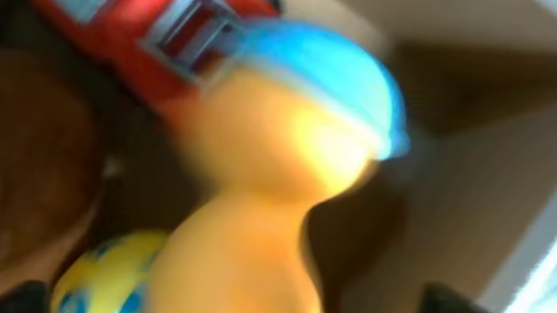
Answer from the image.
<question>If someone at the camera is told to take the rightmost of the two, which do they pick, the red toy truck or the blue cap at pixel (307, 54)? Format: JSON</question>
<answer>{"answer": "the blue cap"}</answer>
<question>If you covered the right half of this photo with your hand, would most of the red toy truck still be visible? Format: JSON</question>
<answer>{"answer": "yes"}</answer>
